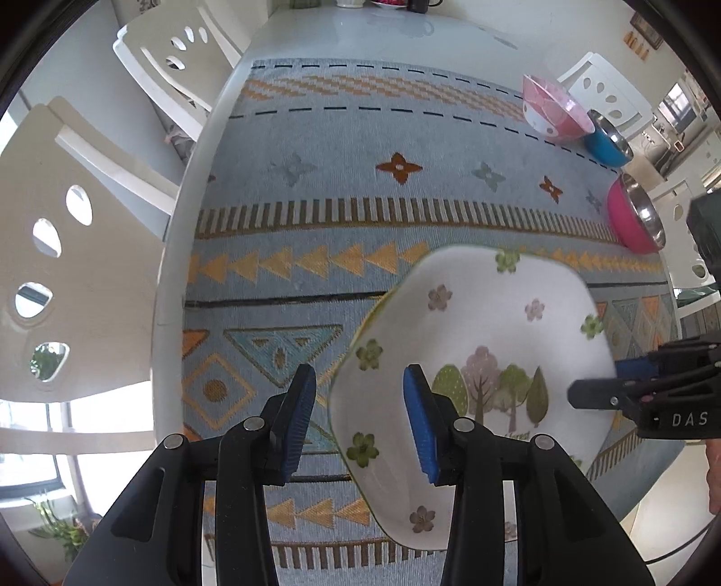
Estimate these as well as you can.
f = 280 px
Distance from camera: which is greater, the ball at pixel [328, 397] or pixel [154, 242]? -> no ball in view
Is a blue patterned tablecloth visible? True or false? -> true
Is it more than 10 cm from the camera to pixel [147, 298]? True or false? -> true
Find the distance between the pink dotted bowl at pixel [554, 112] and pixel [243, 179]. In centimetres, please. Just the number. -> 38.7
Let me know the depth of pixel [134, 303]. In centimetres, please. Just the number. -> 25.4
